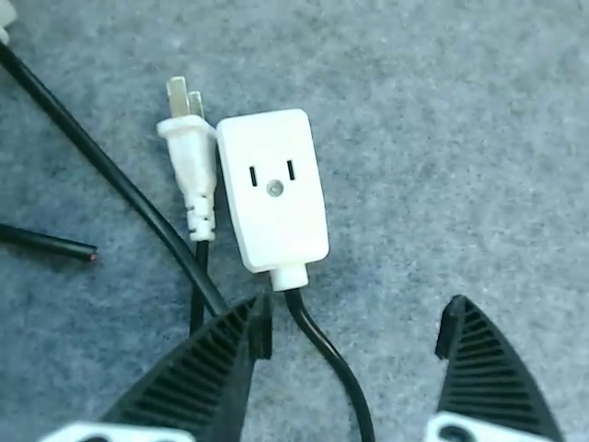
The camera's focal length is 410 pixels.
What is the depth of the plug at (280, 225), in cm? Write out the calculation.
Real span ~ 5.6 cm
Edges: (260, 113), (292, 288)
Apparent span = sqrt((292 - 260)**2 + (288 - 113)**2) = 178 px
Depth = focal length * real span / apparent span = 410 * 5.6 / 178 = 12.9 cm
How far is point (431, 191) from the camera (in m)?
0.153
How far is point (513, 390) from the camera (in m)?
0.083
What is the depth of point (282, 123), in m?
0.130
